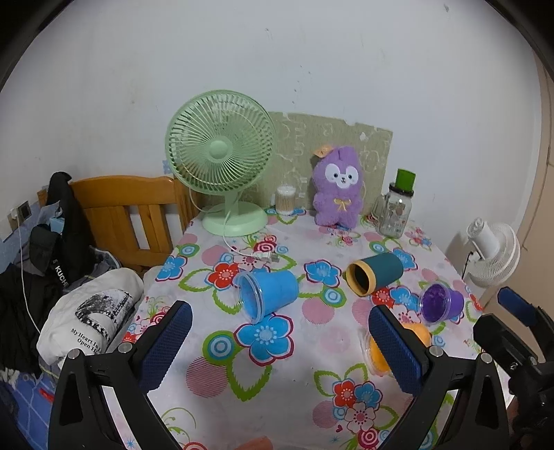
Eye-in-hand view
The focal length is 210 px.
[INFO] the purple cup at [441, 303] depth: 27 cm.
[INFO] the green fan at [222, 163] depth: 37 cm.
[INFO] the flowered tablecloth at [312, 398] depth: 21 cm.
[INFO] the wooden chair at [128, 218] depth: 64 cm.
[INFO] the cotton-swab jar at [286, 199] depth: 59 cm.
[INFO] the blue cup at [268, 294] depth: 28 cm.
